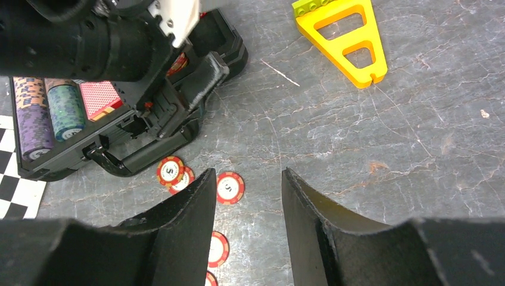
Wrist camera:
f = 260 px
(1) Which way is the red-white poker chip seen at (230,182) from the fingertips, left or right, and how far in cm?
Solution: left 2.3 centimeters
